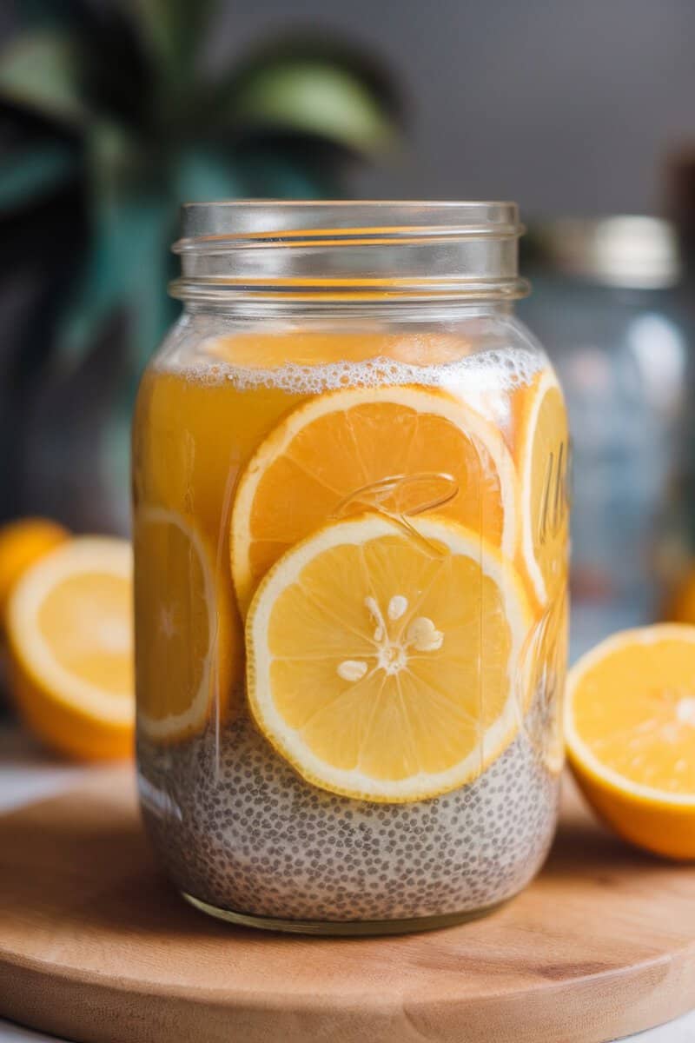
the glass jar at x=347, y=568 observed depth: 39 centimeters
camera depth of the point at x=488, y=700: 40 centimeters
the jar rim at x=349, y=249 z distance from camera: 40 centimeters
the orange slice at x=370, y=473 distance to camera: 39 centimeters
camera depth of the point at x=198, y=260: 42 centimeters
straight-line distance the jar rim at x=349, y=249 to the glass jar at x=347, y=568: 6 centimeters
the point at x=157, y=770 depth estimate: 42 centimeters
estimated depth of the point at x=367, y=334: 40 centimeters
